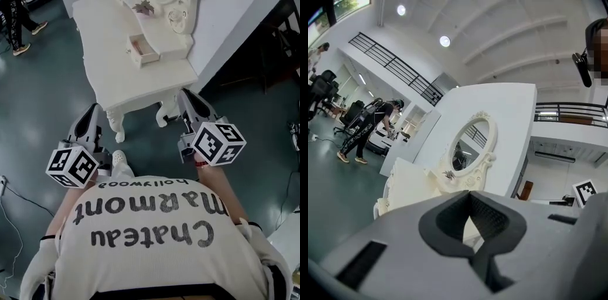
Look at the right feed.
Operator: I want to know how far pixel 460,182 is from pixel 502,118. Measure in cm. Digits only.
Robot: 64.5
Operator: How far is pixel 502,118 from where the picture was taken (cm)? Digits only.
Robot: 69.3
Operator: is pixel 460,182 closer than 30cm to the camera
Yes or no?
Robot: No.
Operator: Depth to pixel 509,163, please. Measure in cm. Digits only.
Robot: 49.3
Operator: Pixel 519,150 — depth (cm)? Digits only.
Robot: 47.6
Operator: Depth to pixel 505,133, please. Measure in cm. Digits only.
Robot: 61.3
